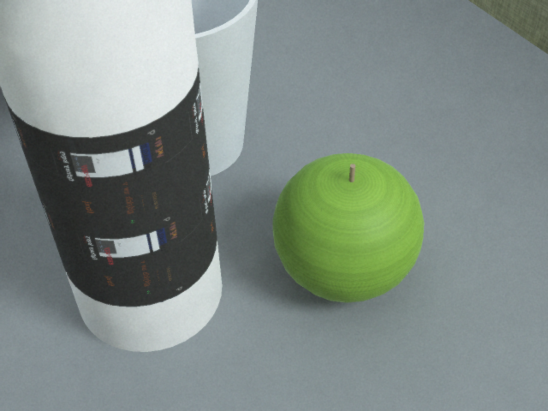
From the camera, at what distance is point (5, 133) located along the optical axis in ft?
1.69

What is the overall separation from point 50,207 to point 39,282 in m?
0.11

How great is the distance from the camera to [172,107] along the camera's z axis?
12.02 inches

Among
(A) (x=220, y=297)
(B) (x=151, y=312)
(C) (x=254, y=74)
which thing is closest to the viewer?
(B) (x=151, y=312)

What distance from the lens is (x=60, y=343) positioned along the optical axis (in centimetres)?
41.4

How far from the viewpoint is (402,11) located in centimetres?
59.0

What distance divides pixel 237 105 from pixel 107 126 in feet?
0.55

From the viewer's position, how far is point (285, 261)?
40.3 cm

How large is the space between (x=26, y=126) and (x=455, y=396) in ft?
0.76

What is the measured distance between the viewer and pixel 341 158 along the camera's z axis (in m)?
0.40

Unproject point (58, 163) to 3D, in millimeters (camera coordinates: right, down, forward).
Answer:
(-81, -16, 311)

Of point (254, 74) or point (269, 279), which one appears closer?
point (269, 279)

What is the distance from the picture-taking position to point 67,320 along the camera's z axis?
0.42 m

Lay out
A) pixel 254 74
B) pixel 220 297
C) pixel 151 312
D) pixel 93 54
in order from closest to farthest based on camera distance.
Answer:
pixel 93 54 → pixel 151 312 → pixel 220 297 → pixel 254 74

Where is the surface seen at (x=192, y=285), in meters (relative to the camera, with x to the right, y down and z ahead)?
(-0.039, 0.038, 0.387)

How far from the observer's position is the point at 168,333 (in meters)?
0.40

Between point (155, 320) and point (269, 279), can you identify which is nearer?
point (155, 320)

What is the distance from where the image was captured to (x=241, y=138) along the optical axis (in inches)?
19.26

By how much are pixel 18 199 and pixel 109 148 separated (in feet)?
0.65

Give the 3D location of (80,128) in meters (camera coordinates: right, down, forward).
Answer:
(-0.069, -0.027, 0.294)

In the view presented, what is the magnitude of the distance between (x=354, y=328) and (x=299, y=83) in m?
0.19

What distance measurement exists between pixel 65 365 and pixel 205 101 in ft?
0.50

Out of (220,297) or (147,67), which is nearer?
(147,67)
